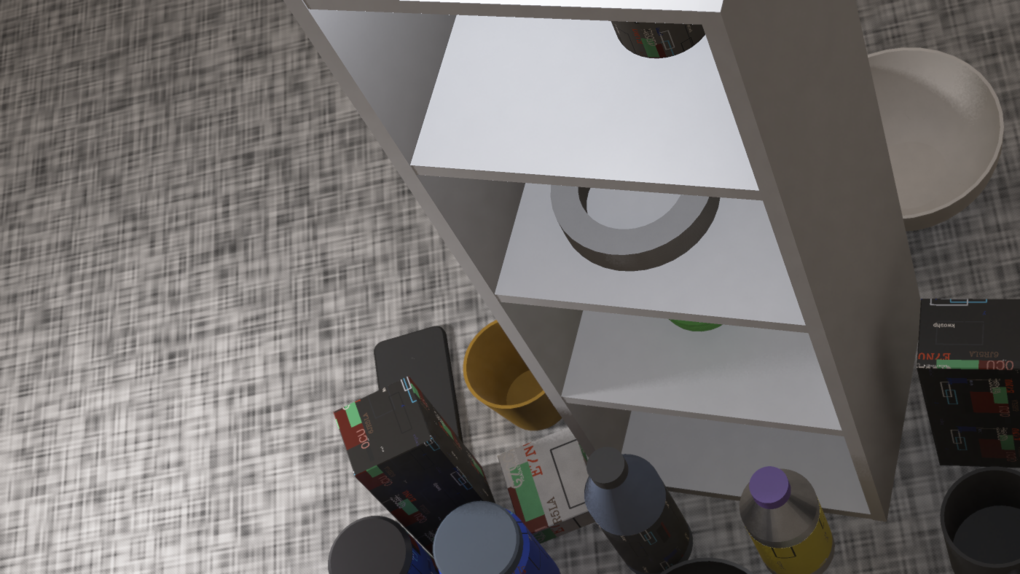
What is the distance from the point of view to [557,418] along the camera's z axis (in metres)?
1.612

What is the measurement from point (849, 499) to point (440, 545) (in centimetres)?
33.9

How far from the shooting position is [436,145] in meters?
1.121

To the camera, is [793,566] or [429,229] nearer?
[793,566]

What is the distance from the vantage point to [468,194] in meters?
1.209

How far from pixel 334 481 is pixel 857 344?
0.561 metres

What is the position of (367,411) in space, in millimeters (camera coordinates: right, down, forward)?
(-114, 100, 1452)

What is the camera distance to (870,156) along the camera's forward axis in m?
1.279

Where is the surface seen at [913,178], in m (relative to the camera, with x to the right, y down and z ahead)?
(0.361, -0.097, 1.624)

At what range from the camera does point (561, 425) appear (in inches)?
63.65

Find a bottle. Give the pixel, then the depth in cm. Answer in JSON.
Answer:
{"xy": [636, 511], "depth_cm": 141.1}

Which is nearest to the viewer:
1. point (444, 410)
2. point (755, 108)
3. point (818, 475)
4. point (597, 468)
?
point (755, 108)

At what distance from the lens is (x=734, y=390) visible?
137.5 centimetres

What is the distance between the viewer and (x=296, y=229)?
180.3 cm

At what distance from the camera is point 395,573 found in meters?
1.474

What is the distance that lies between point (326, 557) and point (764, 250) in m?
0.588

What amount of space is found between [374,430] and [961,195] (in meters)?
0.527

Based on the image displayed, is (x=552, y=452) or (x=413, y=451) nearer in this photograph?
(x=413, y=451)
